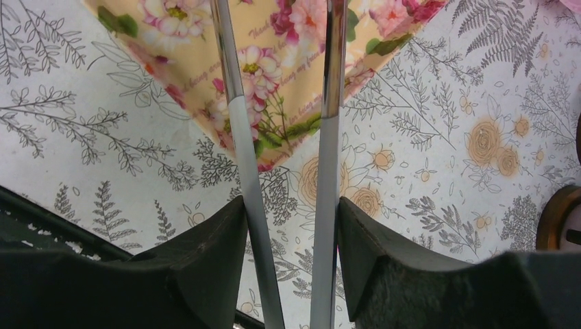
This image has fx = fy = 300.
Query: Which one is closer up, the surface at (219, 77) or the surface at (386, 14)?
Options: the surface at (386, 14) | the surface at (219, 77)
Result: the surface at (219, 77)
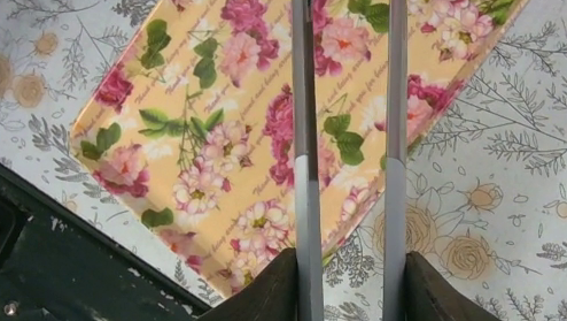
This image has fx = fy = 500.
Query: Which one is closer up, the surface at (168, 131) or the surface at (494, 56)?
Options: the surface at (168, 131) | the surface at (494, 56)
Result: the surface at (494, 56)
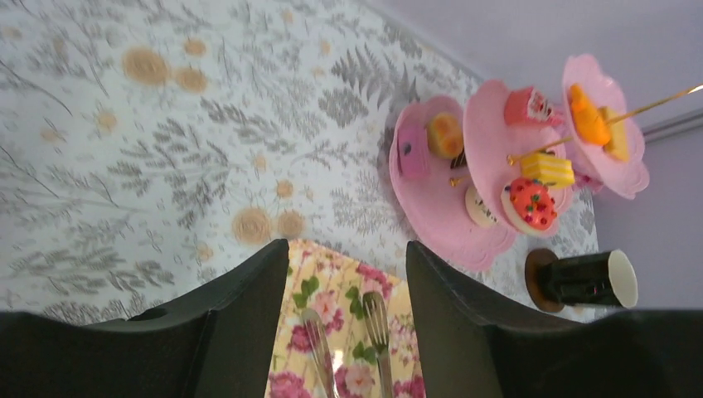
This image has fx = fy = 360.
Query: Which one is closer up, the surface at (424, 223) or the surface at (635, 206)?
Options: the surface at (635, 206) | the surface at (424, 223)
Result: the surface at (424, 223)
